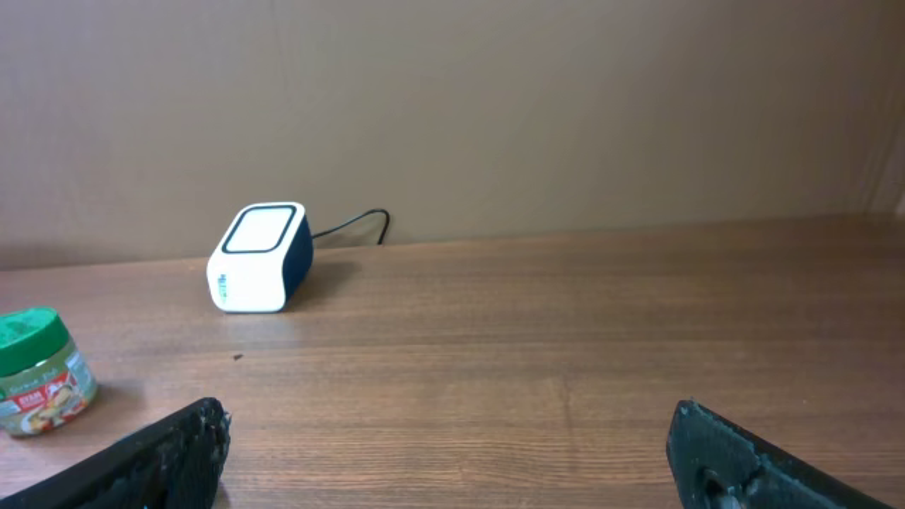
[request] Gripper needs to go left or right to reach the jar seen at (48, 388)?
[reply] left
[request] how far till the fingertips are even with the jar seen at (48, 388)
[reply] Estimated 8.1 inches.
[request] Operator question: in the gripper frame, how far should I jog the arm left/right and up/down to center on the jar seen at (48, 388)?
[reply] Shift 12.4 inches left and 6.8 inches down.
